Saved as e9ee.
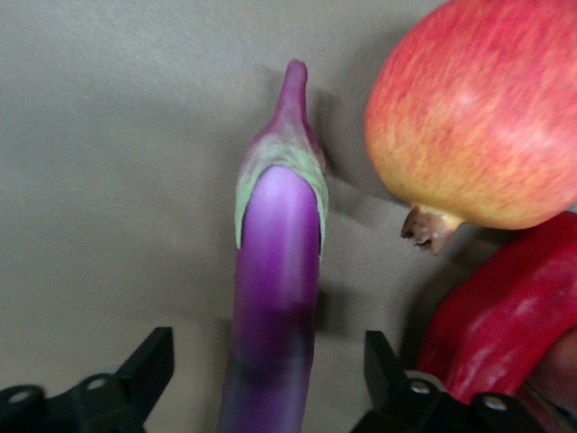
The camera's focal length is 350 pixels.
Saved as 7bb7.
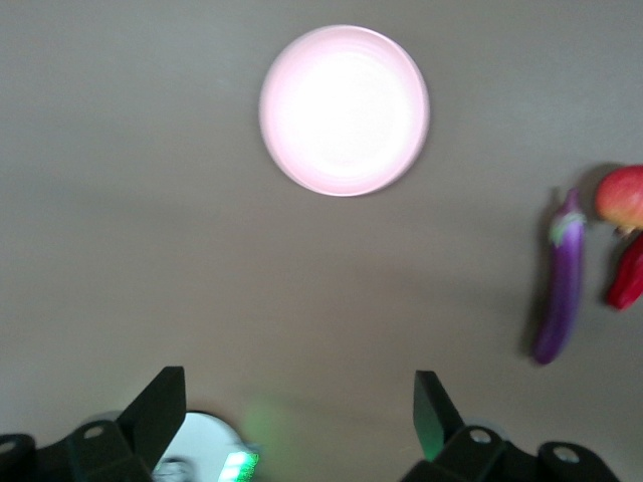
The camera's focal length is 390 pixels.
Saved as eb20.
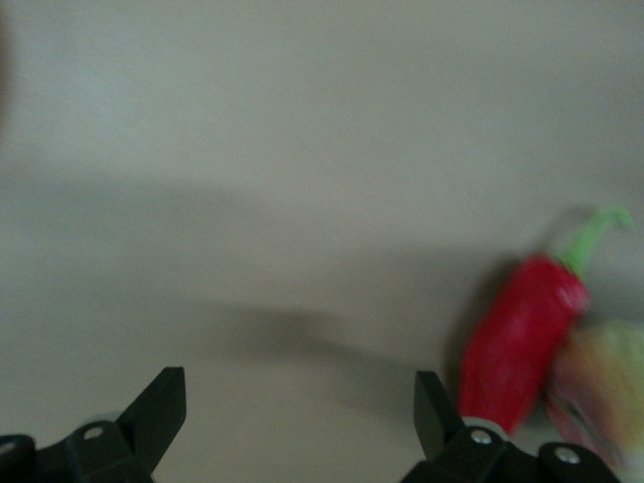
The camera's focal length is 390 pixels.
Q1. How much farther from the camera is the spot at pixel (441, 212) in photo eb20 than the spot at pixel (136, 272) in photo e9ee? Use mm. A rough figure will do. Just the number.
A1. 50

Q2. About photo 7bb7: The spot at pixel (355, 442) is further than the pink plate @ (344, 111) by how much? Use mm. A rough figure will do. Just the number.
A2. 165

